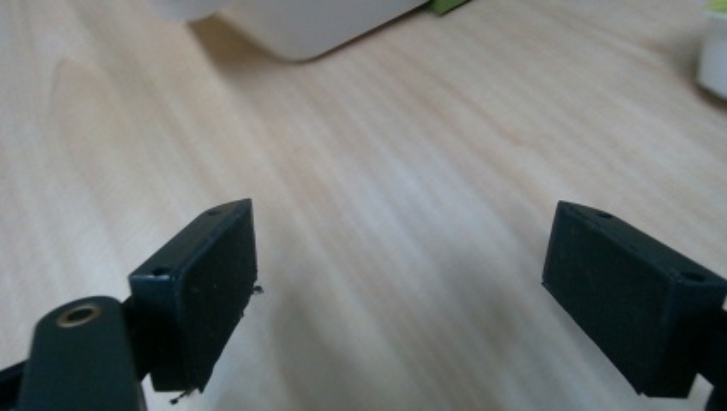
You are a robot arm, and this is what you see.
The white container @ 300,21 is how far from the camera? Around 14.9 cm.
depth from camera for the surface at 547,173 I'd estimate 13.8 cm.
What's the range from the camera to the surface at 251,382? I'd estimate 10.4 cm.
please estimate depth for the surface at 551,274 It's about 9.1 cm away.
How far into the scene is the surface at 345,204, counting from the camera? Its depth is about 13.1 cm.
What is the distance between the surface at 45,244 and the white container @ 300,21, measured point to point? roughly 12.2 cm
